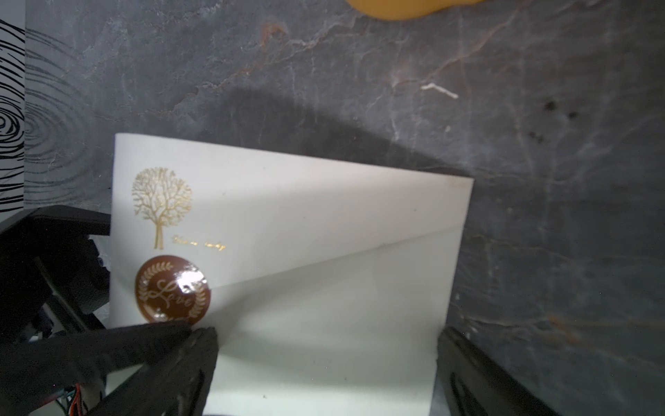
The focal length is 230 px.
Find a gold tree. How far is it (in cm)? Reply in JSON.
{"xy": [160, 192], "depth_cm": 9.2}
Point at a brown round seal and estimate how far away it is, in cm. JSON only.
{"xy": [171, 285], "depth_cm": 9.3}
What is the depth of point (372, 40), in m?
0.105
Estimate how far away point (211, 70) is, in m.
0.156
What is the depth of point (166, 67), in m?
0.180
